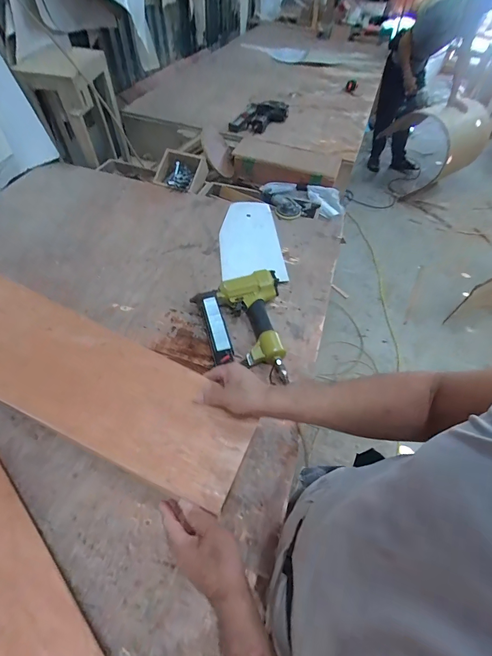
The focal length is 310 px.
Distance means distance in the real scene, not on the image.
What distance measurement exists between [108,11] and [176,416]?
1.672m

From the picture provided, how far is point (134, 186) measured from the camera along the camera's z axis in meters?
1.126

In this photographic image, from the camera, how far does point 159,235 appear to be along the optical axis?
0.999m

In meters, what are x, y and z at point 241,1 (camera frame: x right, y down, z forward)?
(-0.030, -2.122, 2.042)

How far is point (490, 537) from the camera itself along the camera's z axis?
0.176 m

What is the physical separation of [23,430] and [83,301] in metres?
0.360

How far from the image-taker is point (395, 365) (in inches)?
66.15

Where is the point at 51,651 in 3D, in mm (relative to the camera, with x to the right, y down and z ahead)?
(-264, 438, 426)

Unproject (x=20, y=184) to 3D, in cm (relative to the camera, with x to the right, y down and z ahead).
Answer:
(-78.6, -50.0, 109.8)

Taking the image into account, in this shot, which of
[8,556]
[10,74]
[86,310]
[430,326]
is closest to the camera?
[8,556]

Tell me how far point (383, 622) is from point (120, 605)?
478 mm

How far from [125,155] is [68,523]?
137.8 cm

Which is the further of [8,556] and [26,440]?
[26,440]

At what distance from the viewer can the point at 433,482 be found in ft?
0.721

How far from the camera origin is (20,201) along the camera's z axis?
3.425ft

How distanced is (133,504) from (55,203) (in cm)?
98.2

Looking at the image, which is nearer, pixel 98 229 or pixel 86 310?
pixel 86 310

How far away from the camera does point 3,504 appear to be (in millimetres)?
531

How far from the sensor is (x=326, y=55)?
2.103 meters

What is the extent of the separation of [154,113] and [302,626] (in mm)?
1870

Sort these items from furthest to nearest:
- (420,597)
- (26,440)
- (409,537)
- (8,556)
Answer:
(26,440) > (8,556) > (409,537) > (420,597)

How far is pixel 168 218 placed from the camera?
1036 millimetres

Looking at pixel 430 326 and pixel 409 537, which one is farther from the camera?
pixel 430 326
